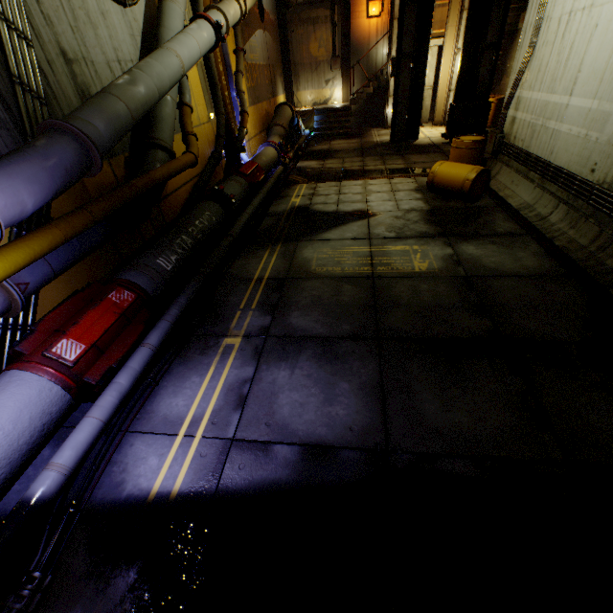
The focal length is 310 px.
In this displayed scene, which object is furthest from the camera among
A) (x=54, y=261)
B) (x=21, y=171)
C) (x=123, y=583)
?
(x=54, y=261)

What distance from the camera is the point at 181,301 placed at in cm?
458

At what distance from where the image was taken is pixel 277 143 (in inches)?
476

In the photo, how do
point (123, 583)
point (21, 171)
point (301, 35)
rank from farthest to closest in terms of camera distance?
point (301, 35)
point (21, 171)
point (123, 583)

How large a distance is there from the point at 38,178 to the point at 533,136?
899 centimetres

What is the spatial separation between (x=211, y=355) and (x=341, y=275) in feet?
8.40

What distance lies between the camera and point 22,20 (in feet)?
12.6

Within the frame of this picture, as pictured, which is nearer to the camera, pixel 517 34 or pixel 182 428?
pixel 182 428

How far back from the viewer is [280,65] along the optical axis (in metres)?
17.3

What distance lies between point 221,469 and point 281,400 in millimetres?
877

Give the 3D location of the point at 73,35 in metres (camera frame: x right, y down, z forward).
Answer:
(-3.50, -4.06, 4.59)

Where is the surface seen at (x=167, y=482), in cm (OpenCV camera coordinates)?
(-127, 160, 279)

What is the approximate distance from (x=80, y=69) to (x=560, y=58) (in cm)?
863

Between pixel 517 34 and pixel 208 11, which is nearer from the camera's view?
pixel 208 11

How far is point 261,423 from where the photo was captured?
10.4ft

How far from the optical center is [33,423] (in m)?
2.81

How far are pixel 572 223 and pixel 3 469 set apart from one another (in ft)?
27.8

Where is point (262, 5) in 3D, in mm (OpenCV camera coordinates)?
(-1956, -13521, 13758)

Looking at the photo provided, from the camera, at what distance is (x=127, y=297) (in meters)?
4.04

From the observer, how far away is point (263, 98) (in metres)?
14.2

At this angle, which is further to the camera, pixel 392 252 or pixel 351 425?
pixel 392 252

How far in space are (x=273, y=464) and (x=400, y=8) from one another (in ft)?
50.6

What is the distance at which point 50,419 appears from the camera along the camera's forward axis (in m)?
2.95
